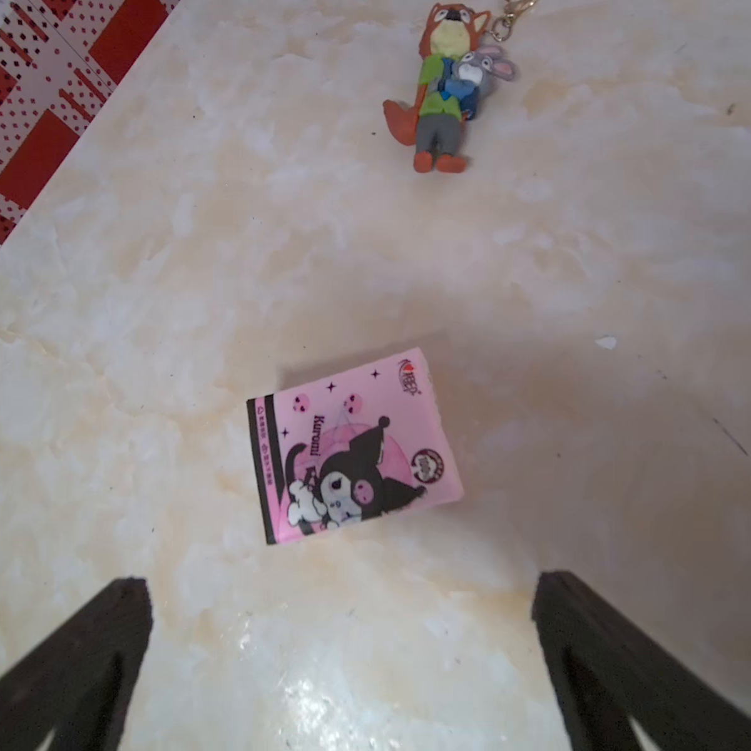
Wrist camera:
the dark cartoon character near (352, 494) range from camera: 15.0 cm.
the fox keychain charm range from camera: 19.4 cm.
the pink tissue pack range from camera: 15.5 cm.
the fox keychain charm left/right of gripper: Right.
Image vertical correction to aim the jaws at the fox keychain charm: Up.
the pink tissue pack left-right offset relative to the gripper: 0.4 cm to the right.
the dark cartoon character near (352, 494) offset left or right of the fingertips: 0.5 cm to the right.
